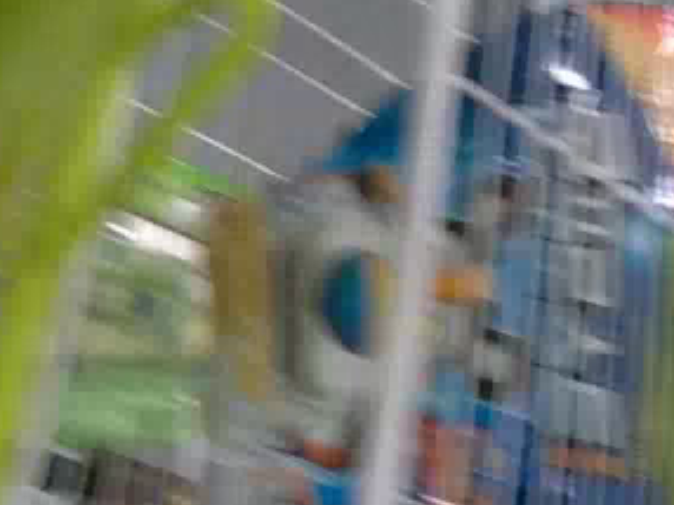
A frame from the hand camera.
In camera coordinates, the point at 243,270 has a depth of 21.0 in.
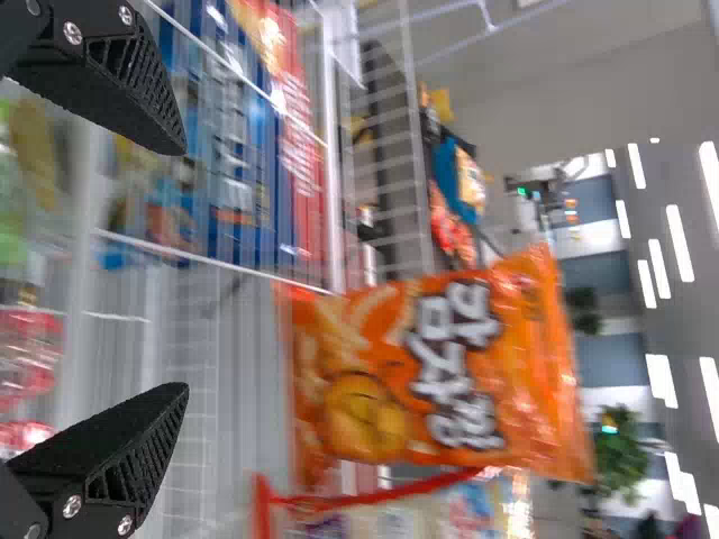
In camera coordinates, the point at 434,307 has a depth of 12.7 in.
